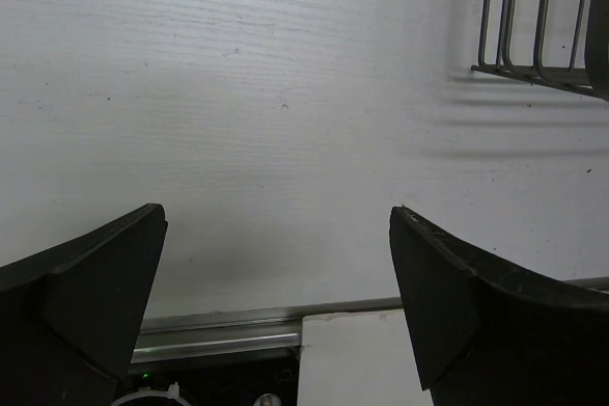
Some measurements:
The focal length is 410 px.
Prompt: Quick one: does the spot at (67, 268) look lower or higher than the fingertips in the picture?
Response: In the picture, the spot at (67, 268) appears lower than the fingertips.

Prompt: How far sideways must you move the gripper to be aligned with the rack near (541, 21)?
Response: It comes to 17.6 cm right.

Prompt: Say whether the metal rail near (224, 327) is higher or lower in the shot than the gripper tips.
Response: In the shot, the metal rail near (224, 327) appears lower than the gripper tips.

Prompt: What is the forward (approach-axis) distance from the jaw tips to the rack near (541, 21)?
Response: The rack near (541, 21) is 17.2 cm ahead.

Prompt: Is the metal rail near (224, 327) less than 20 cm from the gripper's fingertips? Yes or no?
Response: Yes

